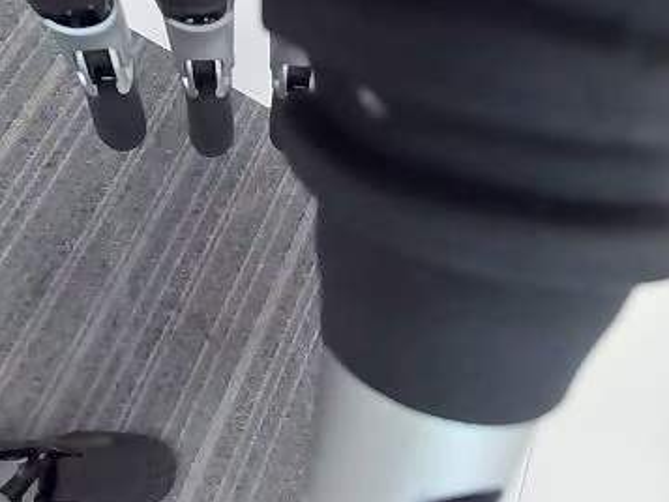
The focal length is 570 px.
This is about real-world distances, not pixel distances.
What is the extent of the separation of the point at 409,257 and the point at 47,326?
529 mm

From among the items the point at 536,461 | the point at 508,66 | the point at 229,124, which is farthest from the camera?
the point at 536,461

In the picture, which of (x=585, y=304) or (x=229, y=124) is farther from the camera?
(x=229, y=124)

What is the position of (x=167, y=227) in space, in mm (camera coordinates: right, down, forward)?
(-168, -25, 562)

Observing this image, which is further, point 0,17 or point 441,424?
point 0,17

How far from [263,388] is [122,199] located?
0.232 m

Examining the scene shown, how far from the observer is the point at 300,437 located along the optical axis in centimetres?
57.5

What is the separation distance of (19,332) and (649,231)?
0.548 metres

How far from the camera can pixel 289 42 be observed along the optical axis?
2.74 inches

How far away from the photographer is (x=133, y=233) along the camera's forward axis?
1.805ft

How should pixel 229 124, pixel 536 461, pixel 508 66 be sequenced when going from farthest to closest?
pixel 536 461, pixel 229 124, pixel 508 66

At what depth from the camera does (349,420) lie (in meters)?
0.069

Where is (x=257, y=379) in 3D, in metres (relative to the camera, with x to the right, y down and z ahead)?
(-0.077, 0.124, 0.570)

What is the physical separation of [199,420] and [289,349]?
0.353 ft

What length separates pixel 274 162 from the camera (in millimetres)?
610

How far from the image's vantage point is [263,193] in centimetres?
60.1

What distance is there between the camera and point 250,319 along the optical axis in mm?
576

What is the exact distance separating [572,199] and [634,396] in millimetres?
455

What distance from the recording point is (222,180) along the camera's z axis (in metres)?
0.588

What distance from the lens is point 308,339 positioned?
592mm

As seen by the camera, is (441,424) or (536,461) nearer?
(441,424)

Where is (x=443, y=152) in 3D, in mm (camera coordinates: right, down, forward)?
(12, -11, 60)
